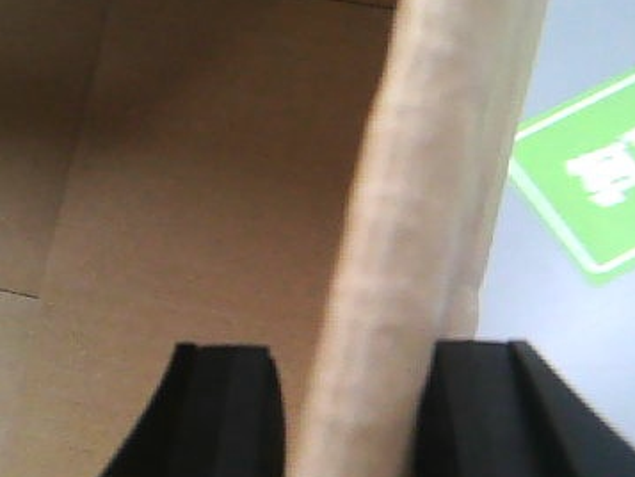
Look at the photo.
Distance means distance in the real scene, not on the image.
- Please determine how far apart pixel (139, 226) and pixel (593, 444) are.
- 27 centimetres
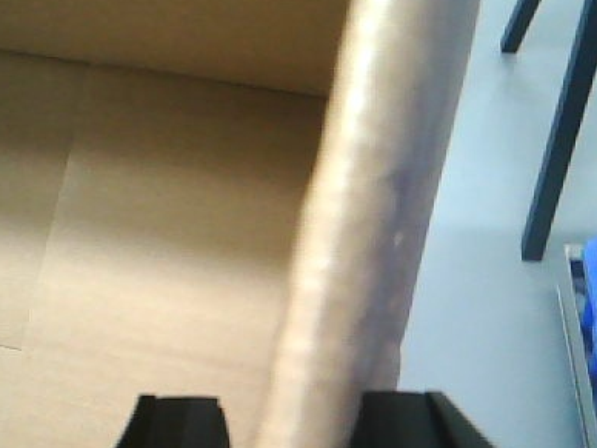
- Please determine how far apart the box located at (380, 185) and pixel (10, 404) are.
- 27 centimetres
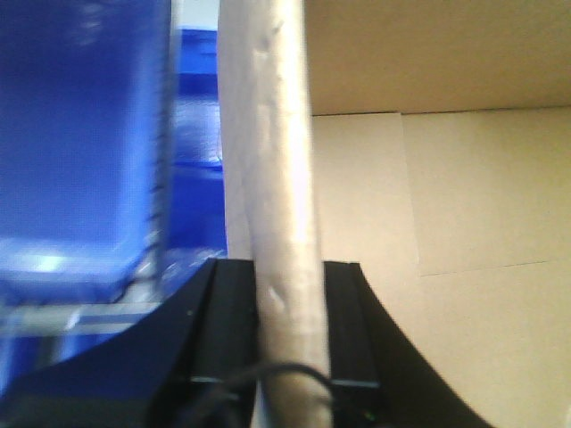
- Please determine how far apart pixel (86, 382) and the blue bin located at (80, 135) are.
- 50 centimetres
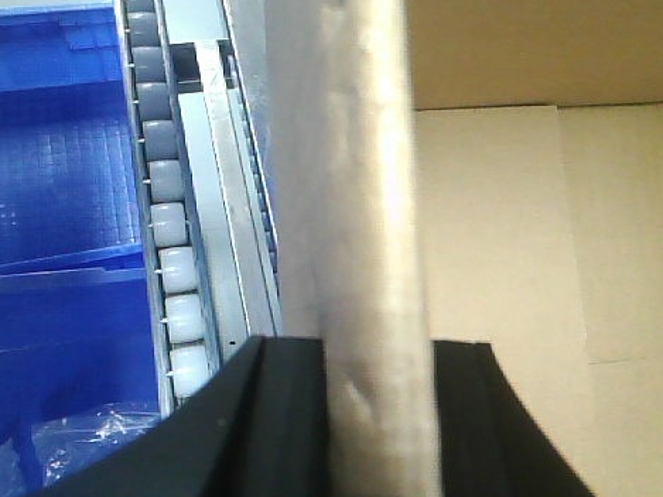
- Please determine how far apart the blue bin located at (48, 180) and the box located at (656, 266) are.
- 83 centimetres
